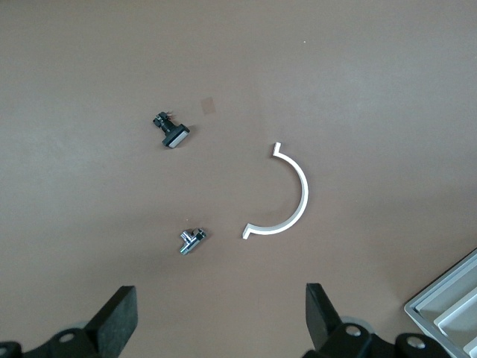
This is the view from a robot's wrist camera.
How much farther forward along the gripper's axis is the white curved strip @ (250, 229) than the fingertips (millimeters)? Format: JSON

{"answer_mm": 382}

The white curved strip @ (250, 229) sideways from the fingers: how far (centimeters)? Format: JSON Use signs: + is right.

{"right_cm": 2.9}

